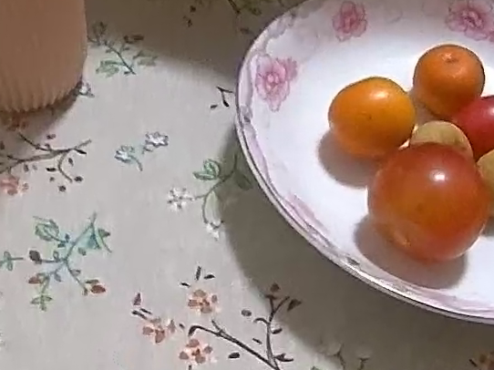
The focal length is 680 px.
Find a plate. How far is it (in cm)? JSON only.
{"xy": [364, 29], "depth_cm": 30.5}
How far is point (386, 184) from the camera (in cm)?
22.8
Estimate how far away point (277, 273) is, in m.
0.249
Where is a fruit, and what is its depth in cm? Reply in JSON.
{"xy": [429, 201], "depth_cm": 22.3}
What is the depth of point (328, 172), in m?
0.268
